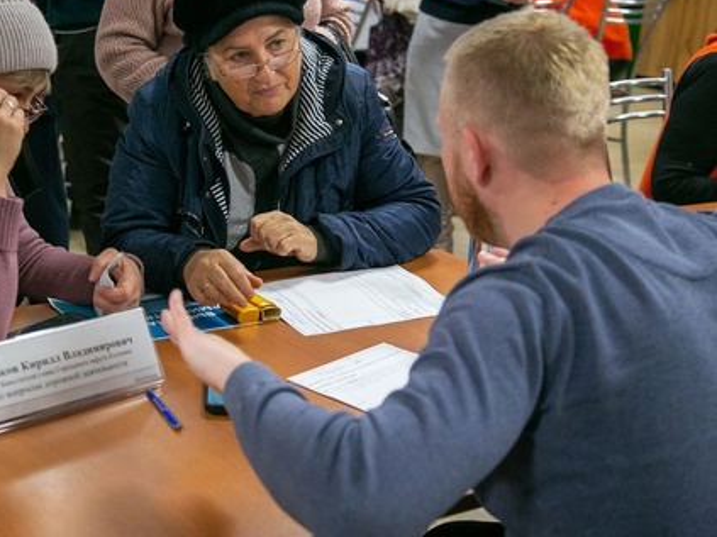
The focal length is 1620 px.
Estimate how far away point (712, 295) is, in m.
1.757
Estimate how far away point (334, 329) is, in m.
2.302
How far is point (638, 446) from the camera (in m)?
1.706
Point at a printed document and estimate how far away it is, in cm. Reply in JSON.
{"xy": [353, 298], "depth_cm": 241.5}
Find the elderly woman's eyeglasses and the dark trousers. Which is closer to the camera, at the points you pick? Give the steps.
Elderly woman's eyeglasses: pixel (253, 68), depth ≈ 254.8 cm
Dark trousers: pixel (87, 129), depth ≈ 343.7 cm
Comparison: 254.8 < 343.7
Answer: elderly woman's eyeglasses
